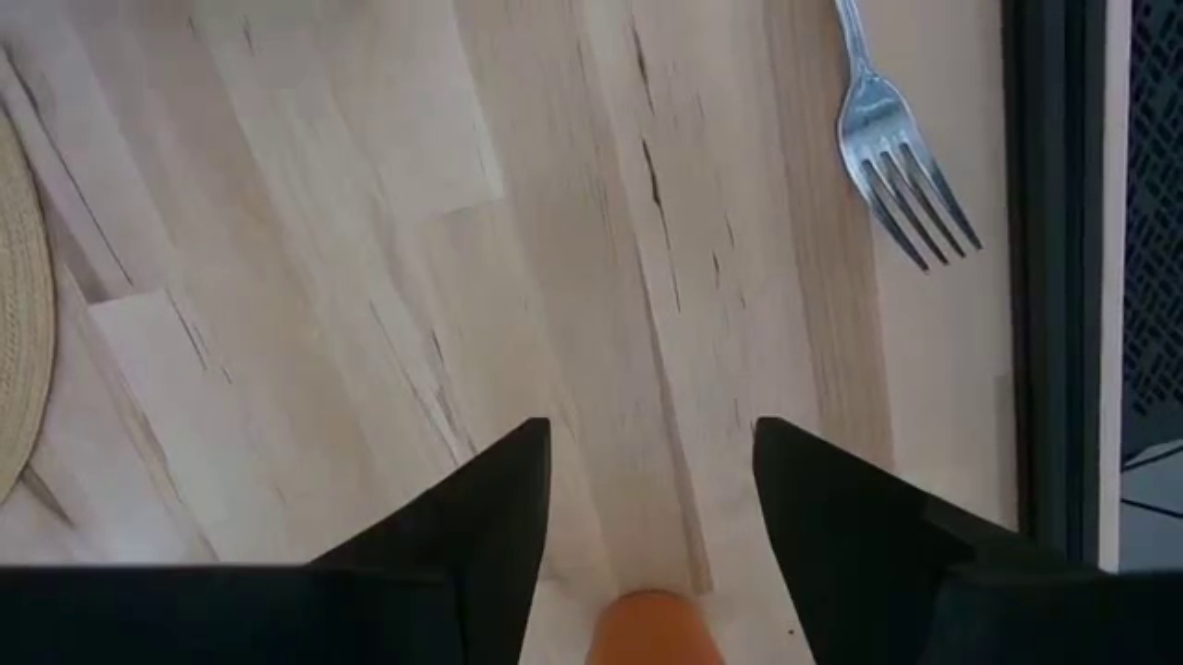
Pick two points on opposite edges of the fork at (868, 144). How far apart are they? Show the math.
Real size ≈ 2.9 cm
Edge pixels: (842, 158), (916, 120)
Size in the image = sqrt((916 - 842)^2 + (158 - 120)^2) = 83 px
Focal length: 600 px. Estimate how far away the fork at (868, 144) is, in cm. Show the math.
Depth = focal length * real size / size in the image = 600 * 2.9 / 83 = 21.0 cm
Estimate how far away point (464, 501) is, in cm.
7.1
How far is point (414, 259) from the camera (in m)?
0.233
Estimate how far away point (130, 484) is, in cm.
26.3
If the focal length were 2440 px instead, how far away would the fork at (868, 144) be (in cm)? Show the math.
Depth = focal length * real size / size in the image = 2440 * 2.9 / 83 = 85.3 cm
